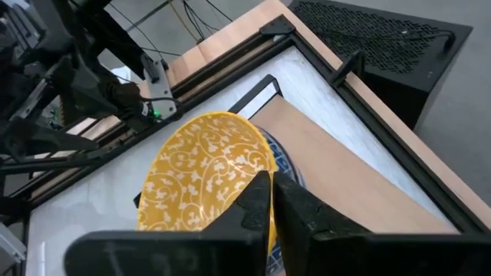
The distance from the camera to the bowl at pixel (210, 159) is 8 inches.
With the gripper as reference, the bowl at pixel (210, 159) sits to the left.
